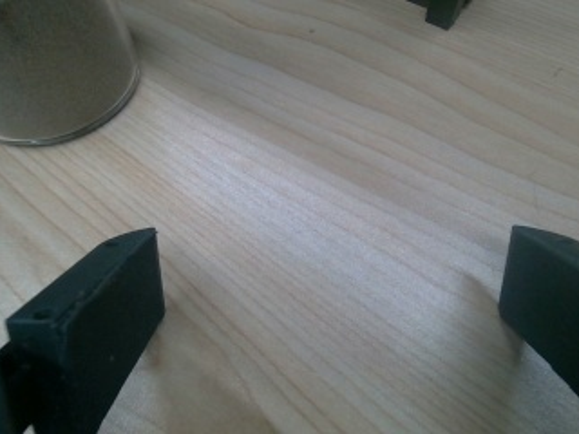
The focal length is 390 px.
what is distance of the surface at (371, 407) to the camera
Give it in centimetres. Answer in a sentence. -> The surface at (371, 407) sits 7.9cm from the camera.
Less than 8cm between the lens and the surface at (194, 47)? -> No.
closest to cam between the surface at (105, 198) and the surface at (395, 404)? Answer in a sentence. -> In the depth comparison of the surface at (105, 198) and the surface at (395, 404), the closer one is the surface at (395, 404).
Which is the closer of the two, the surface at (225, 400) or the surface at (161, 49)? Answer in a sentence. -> Out of the surface at (225, 400) and the surface at (161, 49), closest to the camera is the surface at (225, 400).
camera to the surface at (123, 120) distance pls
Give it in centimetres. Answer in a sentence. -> The depth of the surface at (123, 120) is 11.7cm.
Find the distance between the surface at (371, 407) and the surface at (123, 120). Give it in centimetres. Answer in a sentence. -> distance from the surface at (371, 407) to the surface at (123, 120) is roughly 10.2cm
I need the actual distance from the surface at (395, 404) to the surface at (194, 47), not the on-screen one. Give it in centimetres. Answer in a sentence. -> The vector from the surface at (395, 404) to the surface at (194, 47) has a length of 12.2cm.
